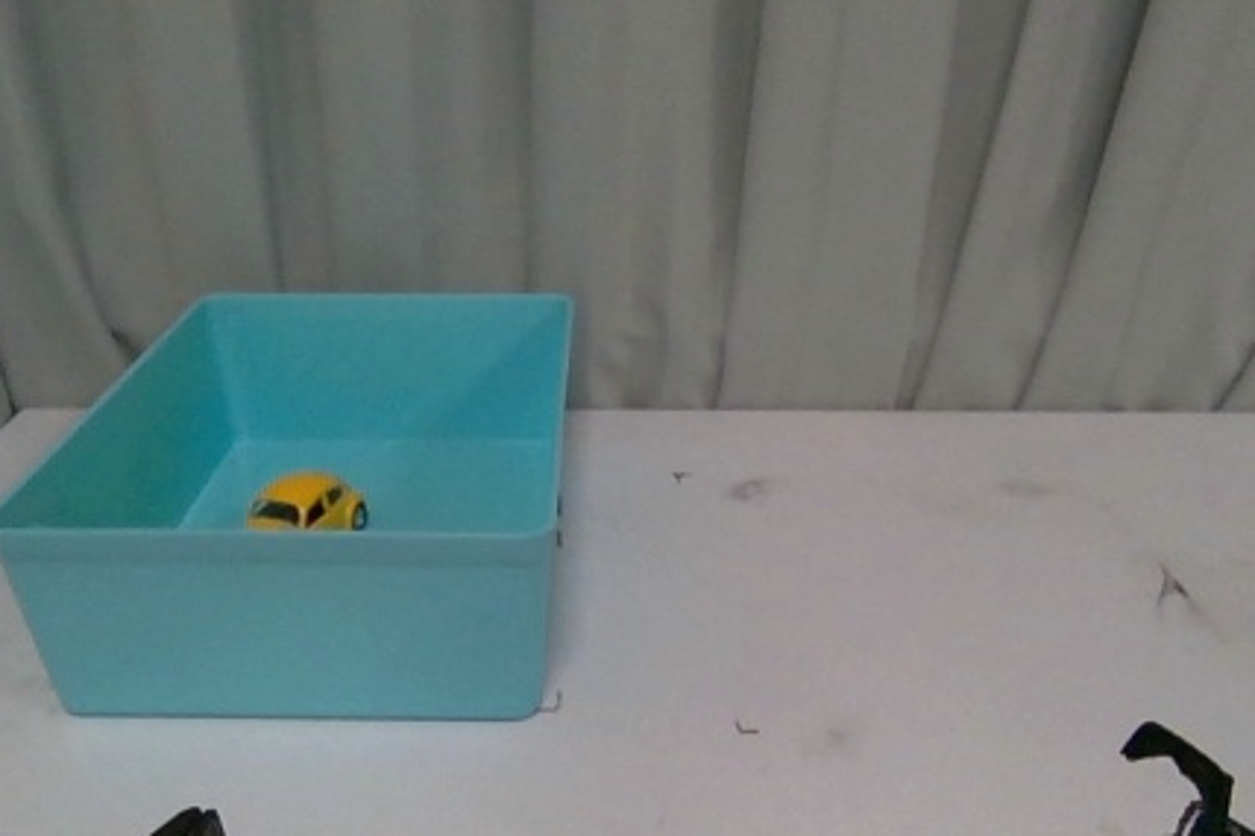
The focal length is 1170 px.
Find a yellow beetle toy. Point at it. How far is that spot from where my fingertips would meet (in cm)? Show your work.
Where the fingertips would meet: pixel (676, 818), depth ~ 10.2 cm
Yellow beetle toy: pixel (312, 506), depth ~ 61.7 cm
Ahead = object depth - fingertip depth = 61.7 - 10.2 = 51.5 cm
Right of the fingertips ~ -14.6 cm
Down from the fingertips ~ -5.6 cm
Straight-line distance = sqrt(ahead**2 + right**2 + down**2) = sqrt(51.5**2 + (-14.6)**2 + (-5.6)**2) = 53.8 cm
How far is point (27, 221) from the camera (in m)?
0.706
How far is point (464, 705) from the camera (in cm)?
48.1
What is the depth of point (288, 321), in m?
0.720
